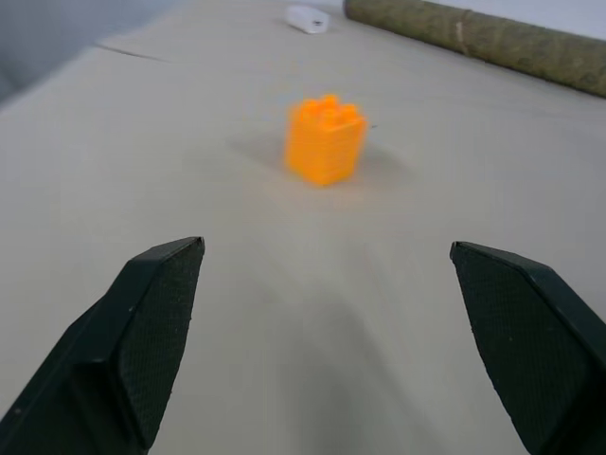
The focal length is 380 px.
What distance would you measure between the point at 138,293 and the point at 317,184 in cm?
14.2

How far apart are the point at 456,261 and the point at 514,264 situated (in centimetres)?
2.4

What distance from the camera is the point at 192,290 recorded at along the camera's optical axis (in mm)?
95

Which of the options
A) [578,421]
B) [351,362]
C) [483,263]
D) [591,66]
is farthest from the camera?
[591,66]

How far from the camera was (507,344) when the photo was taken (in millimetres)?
76

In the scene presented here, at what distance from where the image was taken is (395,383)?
11.1 cm

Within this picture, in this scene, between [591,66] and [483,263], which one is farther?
[591,66]

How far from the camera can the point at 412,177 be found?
21.1cm

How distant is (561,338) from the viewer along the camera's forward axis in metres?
0.063

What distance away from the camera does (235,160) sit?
207 mm

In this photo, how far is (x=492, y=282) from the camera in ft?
0.269

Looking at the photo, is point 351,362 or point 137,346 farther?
point 351,362

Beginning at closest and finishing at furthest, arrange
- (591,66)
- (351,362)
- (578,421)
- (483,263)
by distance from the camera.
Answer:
(578,421)
(483,263)
(351,362)
(591,66)

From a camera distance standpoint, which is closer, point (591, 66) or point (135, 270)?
point (135, 270)

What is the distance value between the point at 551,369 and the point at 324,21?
48.4 centimetres

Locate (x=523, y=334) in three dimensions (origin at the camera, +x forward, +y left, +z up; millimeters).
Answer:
(72, -43, -21)

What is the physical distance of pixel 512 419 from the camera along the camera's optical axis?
0.072m

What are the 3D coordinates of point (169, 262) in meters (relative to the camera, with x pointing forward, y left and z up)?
(0.077, 0.028, -0.007)

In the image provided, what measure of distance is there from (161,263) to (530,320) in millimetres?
72

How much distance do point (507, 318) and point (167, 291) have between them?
2.77 inches

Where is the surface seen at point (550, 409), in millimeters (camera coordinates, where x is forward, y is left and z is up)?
(63, -43, -31)

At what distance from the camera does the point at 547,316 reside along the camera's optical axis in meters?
0.066
